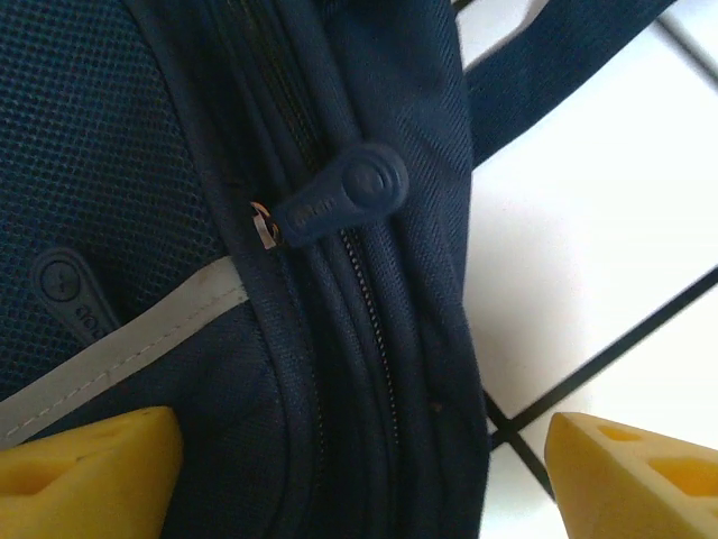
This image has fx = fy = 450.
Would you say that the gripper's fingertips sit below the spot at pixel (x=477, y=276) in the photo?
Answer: yes
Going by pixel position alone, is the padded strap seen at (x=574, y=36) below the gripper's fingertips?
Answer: no
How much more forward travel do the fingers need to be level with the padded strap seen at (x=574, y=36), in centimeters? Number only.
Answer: 6.4
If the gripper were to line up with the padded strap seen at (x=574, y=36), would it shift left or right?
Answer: right
